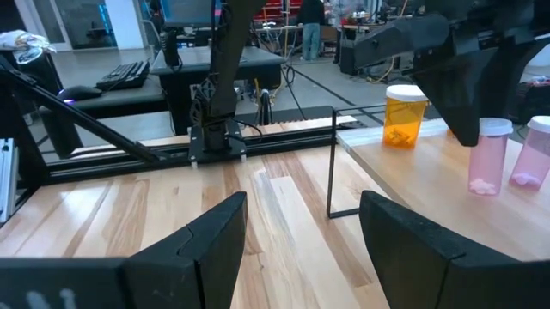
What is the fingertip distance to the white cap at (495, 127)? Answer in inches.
Close to 7.5 inches.
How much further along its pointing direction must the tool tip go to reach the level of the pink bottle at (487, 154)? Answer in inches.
4.5 inches in the pointing direction.
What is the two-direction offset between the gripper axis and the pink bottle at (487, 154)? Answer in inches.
The gripper should go 6.3 inches right and 0.9 inches down.
